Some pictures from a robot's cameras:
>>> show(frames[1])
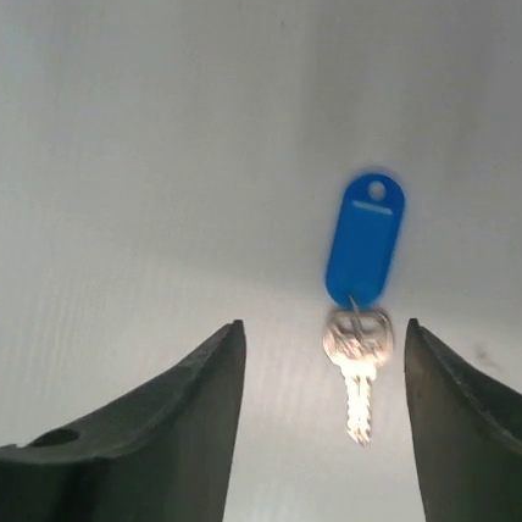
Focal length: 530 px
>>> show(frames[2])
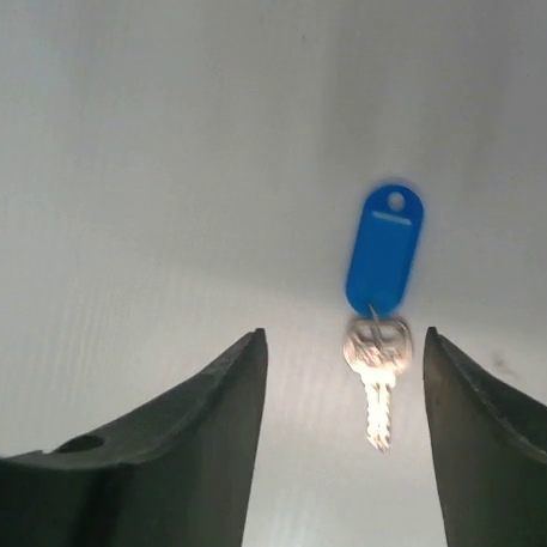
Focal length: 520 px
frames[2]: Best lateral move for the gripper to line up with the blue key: right.
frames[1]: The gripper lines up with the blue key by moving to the right.
